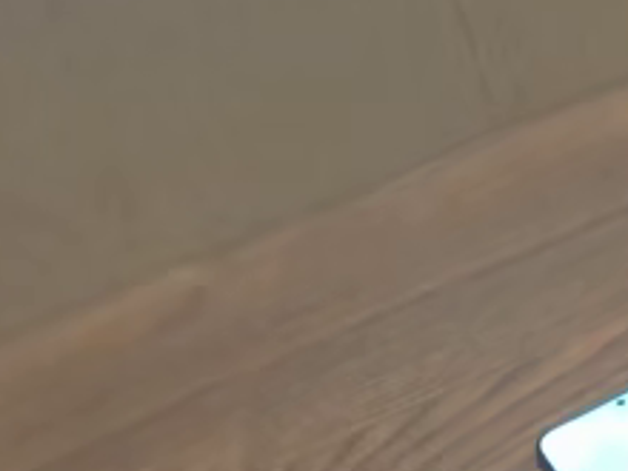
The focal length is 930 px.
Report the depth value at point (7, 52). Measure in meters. Roughly 0.585 m from the viewpoint.
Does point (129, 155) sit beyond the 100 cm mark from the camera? No
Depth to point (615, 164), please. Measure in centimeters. 52.3 cm or so.
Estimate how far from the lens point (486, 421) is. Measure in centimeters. The depth is 37.7 cm.
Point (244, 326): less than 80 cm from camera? Yes
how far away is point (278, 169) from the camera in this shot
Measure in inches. Its depth is about 24.7 in.
